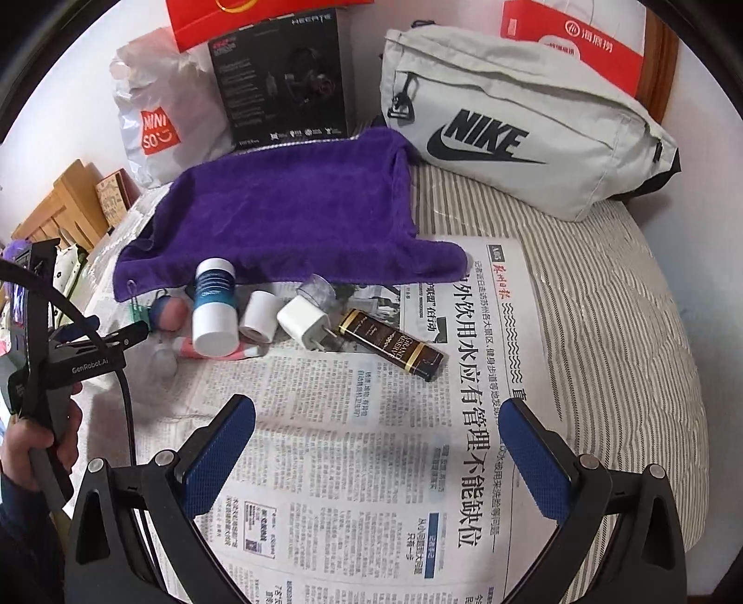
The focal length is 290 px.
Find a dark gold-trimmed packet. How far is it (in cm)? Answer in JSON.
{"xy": [393, 344], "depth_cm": 20.2}
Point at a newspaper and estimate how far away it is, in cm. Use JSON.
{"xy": [371, 464], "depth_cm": 16.2}
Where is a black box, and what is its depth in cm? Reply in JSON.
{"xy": [283, 79], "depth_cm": 30.6}
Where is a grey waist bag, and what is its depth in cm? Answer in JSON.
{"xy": [515, 134], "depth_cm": 23.8}
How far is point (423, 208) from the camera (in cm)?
29.5
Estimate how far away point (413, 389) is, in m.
0.19
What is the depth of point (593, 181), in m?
0.22
